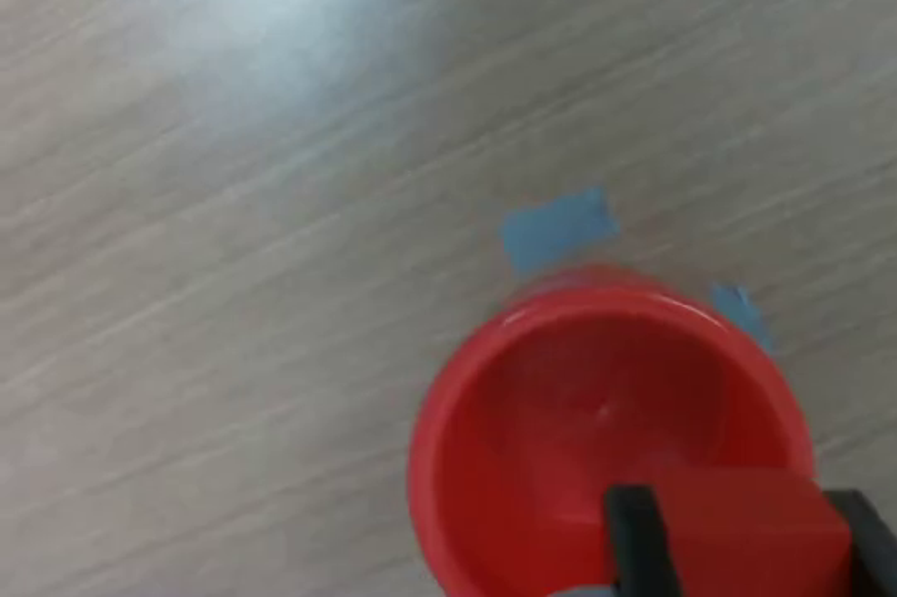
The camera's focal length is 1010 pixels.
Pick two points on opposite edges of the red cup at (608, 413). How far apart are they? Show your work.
Actual span ≈ 8.8 cm
Edge pixels: (413, 515), (752, 340)
Span in the image = √((752 − 413)² + (515 − 340)²) = 382 px
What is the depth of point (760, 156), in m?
0.30
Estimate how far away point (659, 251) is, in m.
0.31
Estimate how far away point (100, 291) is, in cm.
31.1
